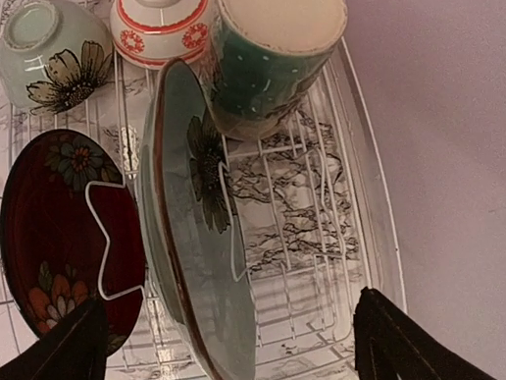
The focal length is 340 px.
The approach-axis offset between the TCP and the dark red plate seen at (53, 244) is 7 cm.
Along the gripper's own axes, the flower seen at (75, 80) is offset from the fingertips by 13 cm left, 2 cm up and 20 cm forward.
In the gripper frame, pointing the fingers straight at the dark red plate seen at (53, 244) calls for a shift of 10 cm left and 4 cm down.
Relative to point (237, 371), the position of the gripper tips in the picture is higher.
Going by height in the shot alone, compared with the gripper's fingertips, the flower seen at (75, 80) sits higher.
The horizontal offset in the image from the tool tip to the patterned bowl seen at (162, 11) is 5 cm left.
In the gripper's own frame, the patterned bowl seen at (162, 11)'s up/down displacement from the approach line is 7 cm up.
